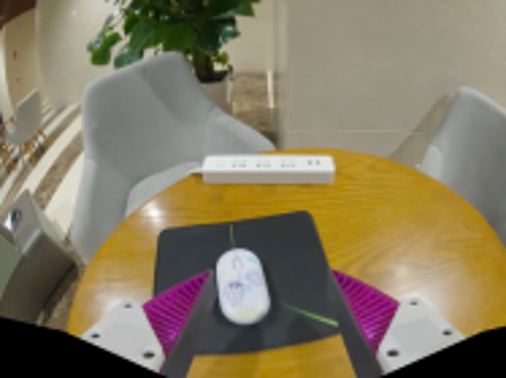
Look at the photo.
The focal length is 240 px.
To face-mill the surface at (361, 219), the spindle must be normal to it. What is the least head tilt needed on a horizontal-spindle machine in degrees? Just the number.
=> 90
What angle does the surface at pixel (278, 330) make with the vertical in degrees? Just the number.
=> 89
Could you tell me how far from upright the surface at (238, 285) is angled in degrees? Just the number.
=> 83
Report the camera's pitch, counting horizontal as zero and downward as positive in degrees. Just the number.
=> 45
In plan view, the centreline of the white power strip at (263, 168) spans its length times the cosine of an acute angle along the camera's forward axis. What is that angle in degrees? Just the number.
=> 82
